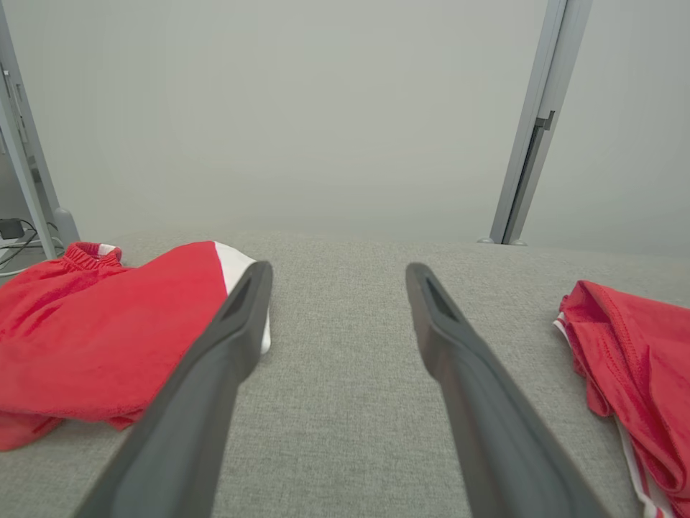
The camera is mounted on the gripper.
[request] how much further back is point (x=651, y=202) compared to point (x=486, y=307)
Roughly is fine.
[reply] 0.37 m
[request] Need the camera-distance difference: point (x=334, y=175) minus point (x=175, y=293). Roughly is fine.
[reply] 0.43 m
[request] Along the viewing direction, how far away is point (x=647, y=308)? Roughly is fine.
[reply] 0.25 m
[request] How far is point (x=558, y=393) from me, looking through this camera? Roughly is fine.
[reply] 0.23 m
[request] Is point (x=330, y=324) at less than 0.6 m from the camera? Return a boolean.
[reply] true
